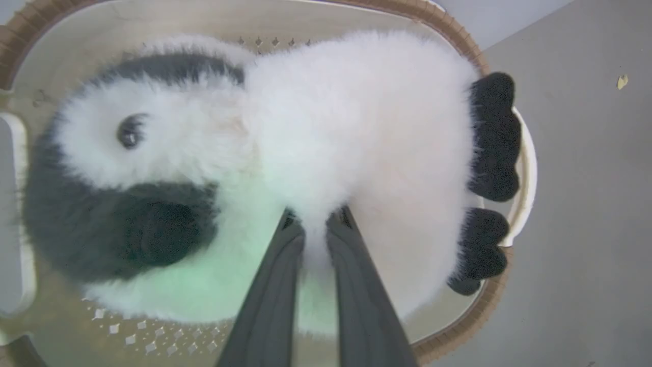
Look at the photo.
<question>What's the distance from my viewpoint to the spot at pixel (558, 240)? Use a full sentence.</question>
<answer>Seen from the camera, the spot at pixel (558, 240) lies at a depth of 418 mm.</answer>
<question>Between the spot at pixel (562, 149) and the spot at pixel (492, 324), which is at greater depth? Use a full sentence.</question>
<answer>Checking the spot at pixel (562, 149) against the spot at pixel (492, 324), the farther from the camera turns out to be the spot at pixel (562, 149).</answer>
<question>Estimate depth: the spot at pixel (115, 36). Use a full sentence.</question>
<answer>The spot at pixel (115, 36) lies at roughly 157 mm from the camera.</answer>
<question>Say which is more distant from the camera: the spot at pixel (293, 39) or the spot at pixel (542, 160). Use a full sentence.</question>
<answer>When the spot at pixel (293, 39) and the spot at pixel (542, 160) are compared by camera distance, the farther is the spot at pixel (542, 160).</answer>
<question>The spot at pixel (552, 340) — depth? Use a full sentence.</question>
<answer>The range from the camera to the spot at pixel (552, 340) is 397 mm.</answer>
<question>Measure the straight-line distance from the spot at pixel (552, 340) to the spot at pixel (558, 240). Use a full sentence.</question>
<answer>Taking depth into account, the spot at pixel (552, 340) and the spot at pixel (558, 240) are 171 mm apart.</answer>
